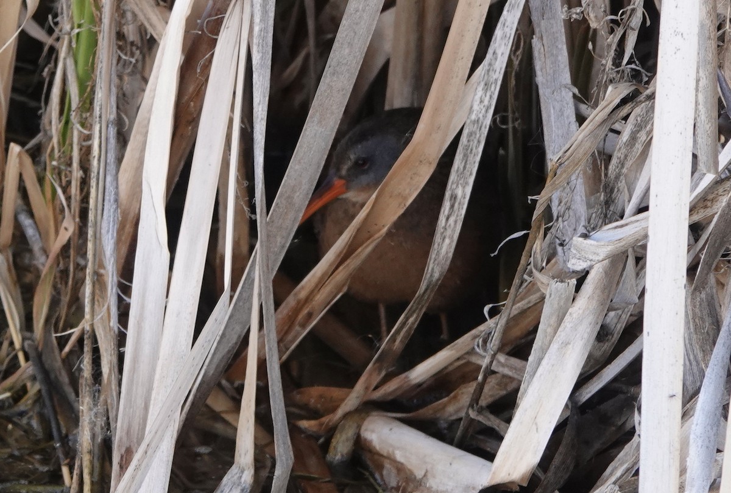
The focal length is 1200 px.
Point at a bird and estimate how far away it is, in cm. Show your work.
Position in the image: (409, 227)
Endpoints: (346, 134), (455, 305)
Size in the image = √((455 - 346)² + (305 - 134)²) = 203 px
Physical size ≈ 11.4 cm
Distance from the camera = focal length × physical size / size in the image = 1200 × 11.4 / 203 = 67.4 cm
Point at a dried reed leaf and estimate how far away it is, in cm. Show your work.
Position in the image: (463, 346)
Endpoints: (370, 398), (542, 300)
Size in the image = √((542 - 370)² + (398 - 300)²) = 198 px
Physical size ≈ 9.3 cm
Distance from the camera = focal length × physical size / size in the image = 1200 × 9.3 / 198 = 56.4 cm
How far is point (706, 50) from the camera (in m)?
0.442
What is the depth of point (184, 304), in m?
0.481
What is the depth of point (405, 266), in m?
0.666
